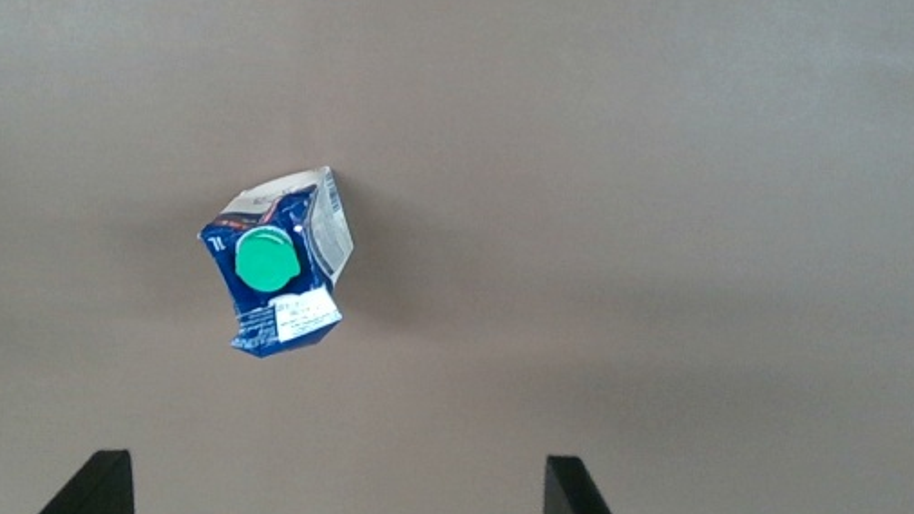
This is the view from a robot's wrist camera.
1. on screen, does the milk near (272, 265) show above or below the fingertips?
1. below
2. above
2. above
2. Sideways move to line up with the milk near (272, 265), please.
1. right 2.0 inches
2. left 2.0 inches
2. left 2.0 inches
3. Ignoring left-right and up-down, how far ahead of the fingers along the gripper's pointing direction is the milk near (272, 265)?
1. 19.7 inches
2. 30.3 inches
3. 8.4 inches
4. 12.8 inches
3. 8.4 inches
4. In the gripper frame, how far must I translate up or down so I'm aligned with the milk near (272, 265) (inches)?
Up 0.4 inches.
